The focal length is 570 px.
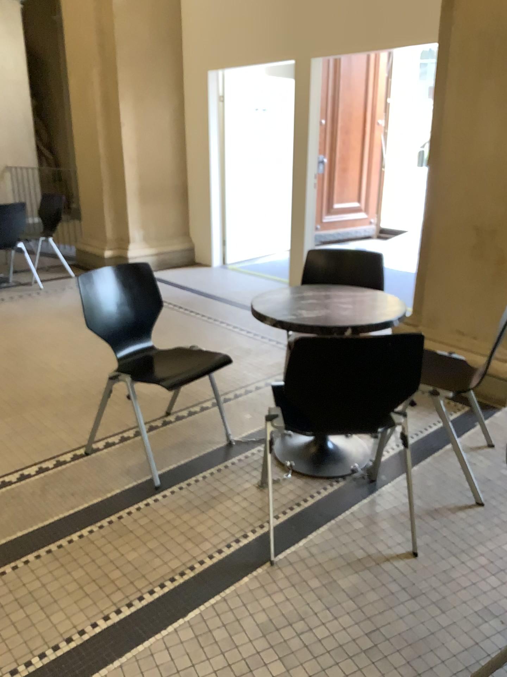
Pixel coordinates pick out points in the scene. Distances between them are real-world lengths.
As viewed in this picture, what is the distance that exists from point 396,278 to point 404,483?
4.58 ft

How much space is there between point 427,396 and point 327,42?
3.15 meters

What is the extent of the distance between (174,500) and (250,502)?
0.31m

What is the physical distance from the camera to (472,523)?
2.13m

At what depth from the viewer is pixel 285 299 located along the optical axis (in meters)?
2.44

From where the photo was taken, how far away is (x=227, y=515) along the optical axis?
219 cm

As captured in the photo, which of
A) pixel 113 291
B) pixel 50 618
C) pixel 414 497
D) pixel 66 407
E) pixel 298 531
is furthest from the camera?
pixel 66 407

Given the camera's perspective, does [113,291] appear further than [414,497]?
Yes

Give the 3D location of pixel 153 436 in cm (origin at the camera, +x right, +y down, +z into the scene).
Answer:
(-49, 48, 273)

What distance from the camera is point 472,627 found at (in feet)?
5.52

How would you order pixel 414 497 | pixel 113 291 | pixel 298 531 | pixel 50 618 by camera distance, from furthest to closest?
pixel 113 291, pixel 414 497, pixel 298 531, pixel 50 618

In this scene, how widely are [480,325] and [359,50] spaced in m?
2.58

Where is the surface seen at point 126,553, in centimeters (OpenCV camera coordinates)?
(-45, 76, 198)

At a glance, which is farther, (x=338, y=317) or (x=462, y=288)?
(x=462, y=288)

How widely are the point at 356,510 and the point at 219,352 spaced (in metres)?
1.80

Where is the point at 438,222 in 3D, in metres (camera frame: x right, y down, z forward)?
(1.05, -0.65, 3.24)

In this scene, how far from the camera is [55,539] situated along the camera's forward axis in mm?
2047

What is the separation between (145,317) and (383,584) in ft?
5.12

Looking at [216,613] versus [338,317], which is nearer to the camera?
[216,613]

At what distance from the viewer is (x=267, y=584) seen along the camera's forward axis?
1.84 meters

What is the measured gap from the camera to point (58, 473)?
8.02ft

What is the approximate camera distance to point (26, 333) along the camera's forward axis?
4.18 metres

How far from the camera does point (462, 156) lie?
3037 millimetres
